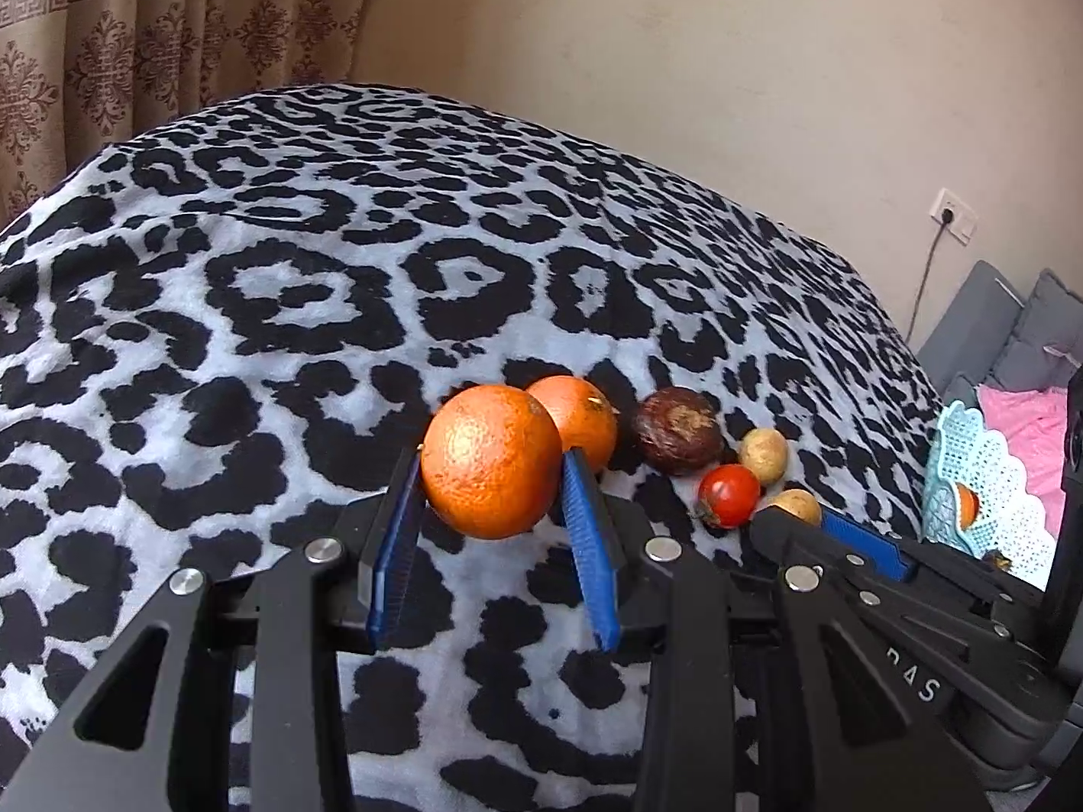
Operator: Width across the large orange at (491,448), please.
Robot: 3.4cm
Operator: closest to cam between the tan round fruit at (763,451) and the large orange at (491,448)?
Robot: The large orange
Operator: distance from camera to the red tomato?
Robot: 16.1cm
